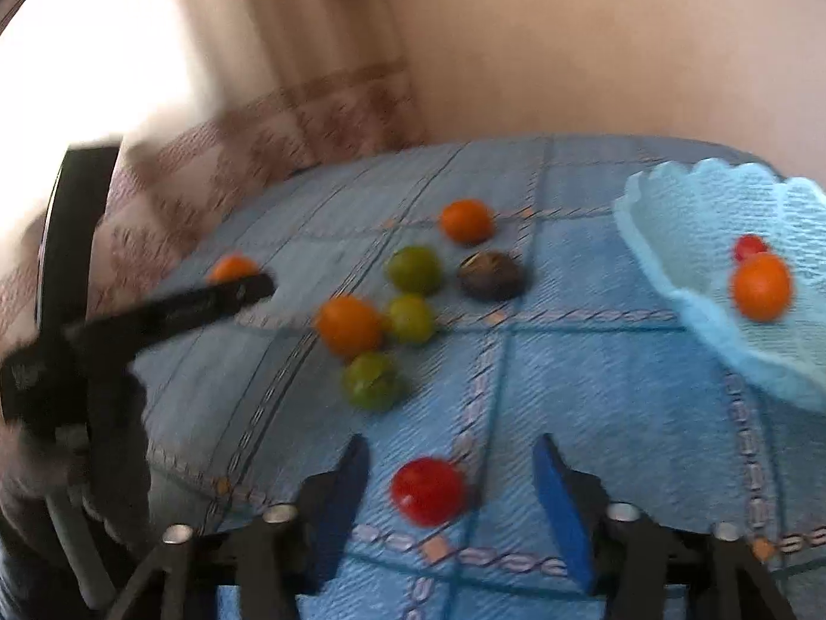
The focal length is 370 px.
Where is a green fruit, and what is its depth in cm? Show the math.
Location: (414, 267)
Endpoints: (386, 270), (442, 270)
Span in pixels = 442 − 386 = 56 px
True span ≈ 3.6 cm
Distance from the camera = focal length × true span / span in pixels = 370 × 3.6 / 56 = 23.8 cm
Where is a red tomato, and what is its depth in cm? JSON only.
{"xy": [427, 491], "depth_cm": 12.6}
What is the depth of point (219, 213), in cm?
52.0
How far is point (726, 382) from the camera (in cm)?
13.7
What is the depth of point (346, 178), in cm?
47.7
